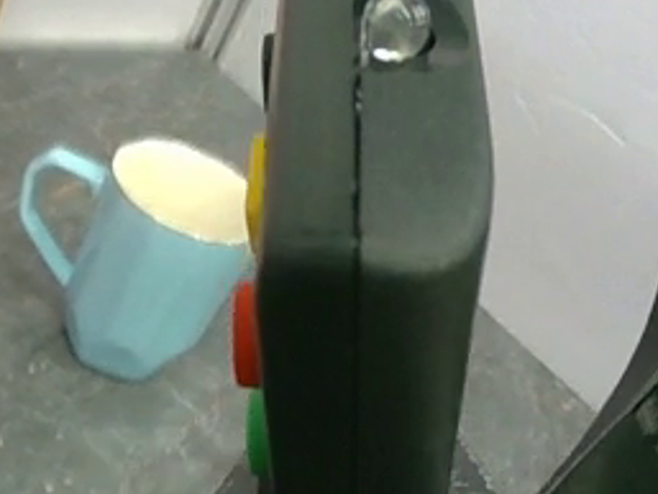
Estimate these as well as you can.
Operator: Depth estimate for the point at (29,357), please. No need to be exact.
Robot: ~53cm
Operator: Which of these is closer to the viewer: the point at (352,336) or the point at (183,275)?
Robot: The point at (352,336)
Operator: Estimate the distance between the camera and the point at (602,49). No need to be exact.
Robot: ~76cm
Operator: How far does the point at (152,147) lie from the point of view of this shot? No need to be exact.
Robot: ~53cm
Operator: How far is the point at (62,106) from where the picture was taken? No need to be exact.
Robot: ~75cm
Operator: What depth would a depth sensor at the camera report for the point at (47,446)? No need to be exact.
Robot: ~49cm
